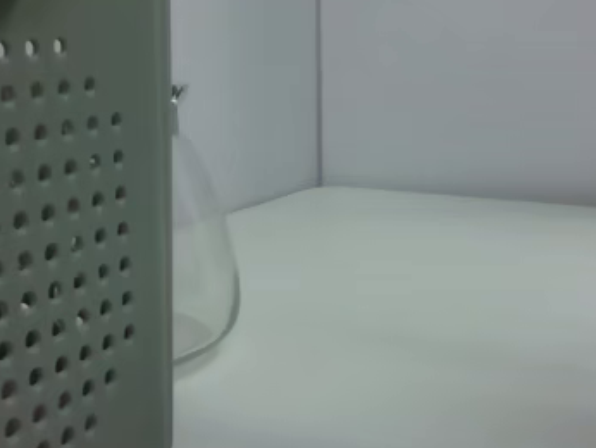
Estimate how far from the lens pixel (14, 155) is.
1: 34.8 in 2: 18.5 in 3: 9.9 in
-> 3
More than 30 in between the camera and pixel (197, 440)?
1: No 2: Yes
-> 1
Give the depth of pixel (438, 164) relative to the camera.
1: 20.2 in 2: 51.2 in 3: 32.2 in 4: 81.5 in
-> 3
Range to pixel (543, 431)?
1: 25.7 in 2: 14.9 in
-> 2
